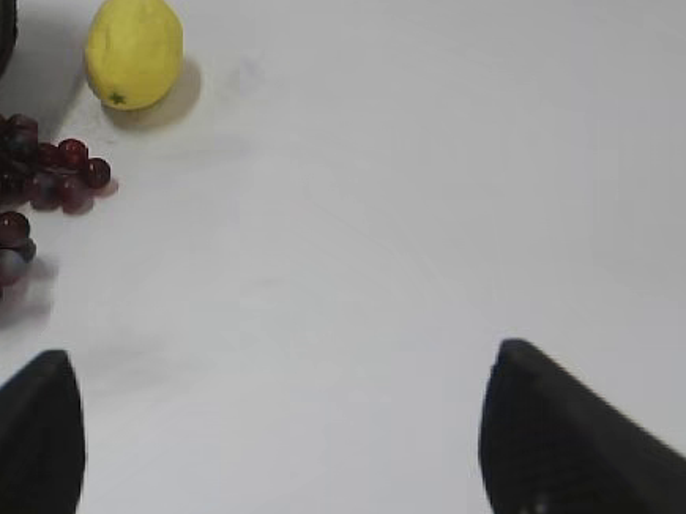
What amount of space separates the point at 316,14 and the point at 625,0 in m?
0.223

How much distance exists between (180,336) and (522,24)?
13.17 inches

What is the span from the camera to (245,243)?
42.9 centimetres

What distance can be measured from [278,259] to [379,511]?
0.145 meters

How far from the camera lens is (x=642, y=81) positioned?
517 mm

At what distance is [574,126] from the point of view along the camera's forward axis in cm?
48.9

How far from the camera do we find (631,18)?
56.1 cm

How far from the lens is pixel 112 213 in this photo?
1.442 feet

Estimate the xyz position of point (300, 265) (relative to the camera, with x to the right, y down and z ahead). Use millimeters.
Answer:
(-23, 5, 420)

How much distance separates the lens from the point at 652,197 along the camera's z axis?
453 mm

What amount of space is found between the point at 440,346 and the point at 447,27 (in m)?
0.262

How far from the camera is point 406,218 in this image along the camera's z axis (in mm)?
442

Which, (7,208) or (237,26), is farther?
(237,26)

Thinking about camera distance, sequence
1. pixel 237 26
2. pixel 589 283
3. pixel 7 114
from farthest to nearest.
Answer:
pixel 237 26 → pixel 7 114 → pixel 589 283

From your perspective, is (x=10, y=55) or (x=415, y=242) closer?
(x=415, y=242)

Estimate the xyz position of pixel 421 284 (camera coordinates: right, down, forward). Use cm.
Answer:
(4.2, 1.5, 41.4)

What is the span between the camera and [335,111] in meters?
0.497

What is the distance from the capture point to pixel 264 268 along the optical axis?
0.418m

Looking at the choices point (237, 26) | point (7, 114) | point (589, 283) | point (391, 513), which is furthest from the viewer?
point (237, 26)

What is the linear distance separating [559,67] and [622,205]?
0.123m

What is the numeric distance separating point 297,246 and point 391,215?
0.190ft

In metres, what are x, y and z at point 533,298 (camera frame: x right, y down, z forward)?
(0.099, 0.022, 0.410)

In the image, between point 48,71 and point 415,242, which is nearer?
point 415,242
